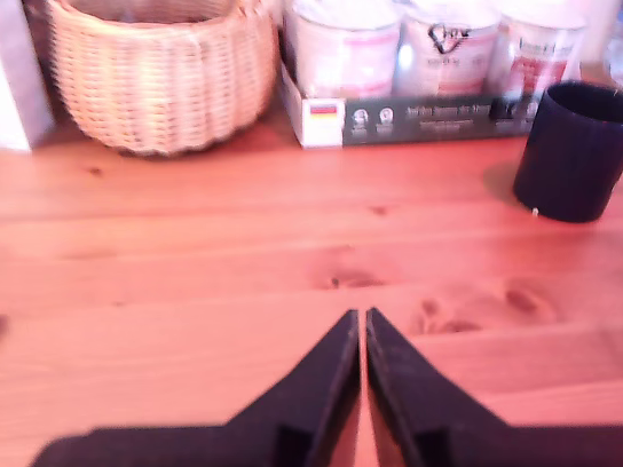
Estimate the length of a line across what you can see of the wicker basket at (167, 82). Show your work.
True span ≈ 19.2 cm
Edge pixels: (52, 42), (276, 42)
Apparent span = 276 - 52 = 224 px
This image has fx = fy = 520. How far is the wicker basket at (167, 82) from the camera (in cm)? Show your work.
Distance from the camera = focal length × true span / apparent span = 520 × 19.2 / 224 = 44.6 cm
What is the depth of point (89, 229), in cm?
40.4
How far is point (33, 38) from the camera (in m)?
0.519
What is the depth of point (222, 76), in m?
0.455
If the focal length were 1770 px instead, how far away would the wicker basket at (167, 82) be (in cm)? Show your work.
Distance from the camera = focal length × true span / apparent span = 1770 × 19.2 / 224 = 151.7 cm
